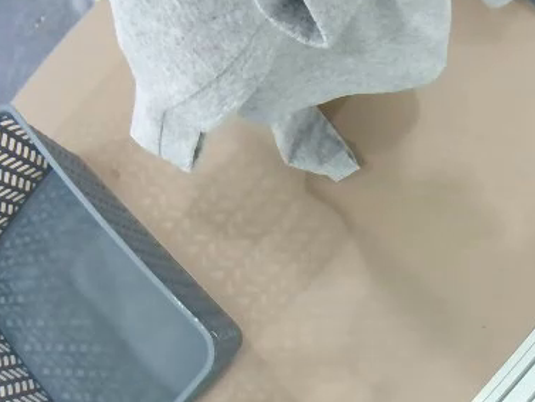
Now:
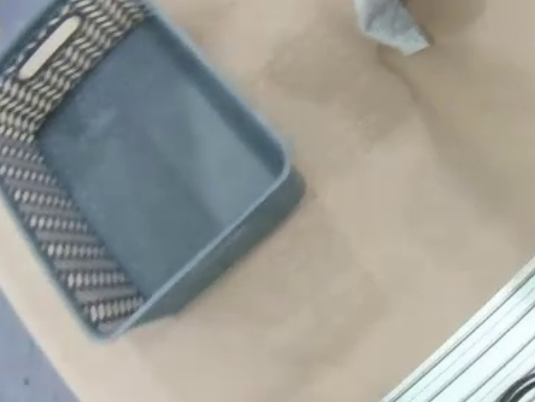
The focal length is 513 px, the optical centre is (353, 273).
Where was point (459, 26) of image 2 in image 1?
[391, 139]
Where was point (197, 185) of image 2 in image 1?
[135, 339]
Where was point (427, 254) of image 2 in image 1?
[375, 395]
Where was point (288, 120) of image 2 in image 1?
[218, 264]
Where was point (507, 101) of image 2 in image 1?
[448, 221]
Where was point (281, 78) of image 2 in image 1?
[206, 218]
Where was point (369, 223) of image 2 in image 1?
[312, 369]
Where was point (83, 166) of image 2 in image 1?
[21, 318]
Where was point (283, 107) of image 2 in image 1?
[211, 250]
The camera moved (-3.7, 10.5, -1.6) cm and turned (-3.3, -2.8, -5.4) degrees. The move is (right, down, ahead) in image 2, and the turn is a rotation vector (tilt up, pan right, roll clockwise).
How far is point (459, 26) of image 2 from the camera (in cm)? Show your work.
Match in image 1: (391, 139)
Lens distortion: too large to triangulate
Depth ≈ 47.8 cm
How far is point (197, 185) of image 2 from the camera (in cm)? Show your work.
Match in image 1: (135, 339)
Lens distortion: too large to triangulate
Depth ≈ 49.1 cm
